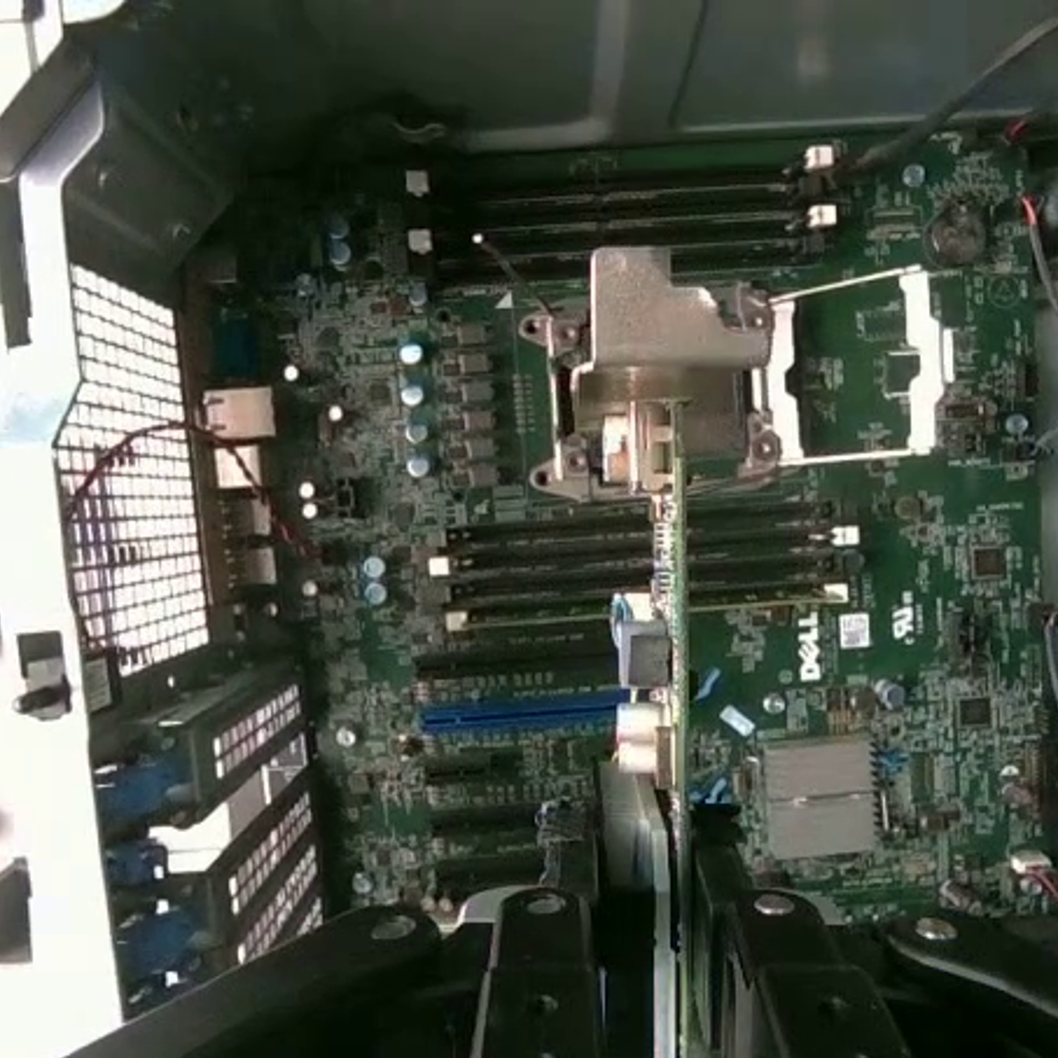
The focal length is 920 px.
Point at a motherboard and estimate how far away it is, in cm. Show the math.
Location: (855, 678)
Edge pixels: (299, 544), (1037, 523)
Span in the image = sqrt((1037 - 299)**2 + (544 - 523)**2) = 738 px
True span ~ 27.7 cm
Distance = focal length * true span / span in the image = 920 * 27.7 / 738 = 34.5 cm
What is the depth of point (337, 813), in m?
0.36
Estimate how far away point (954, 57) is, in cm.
28.4
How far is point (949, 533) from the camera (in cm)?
35.2
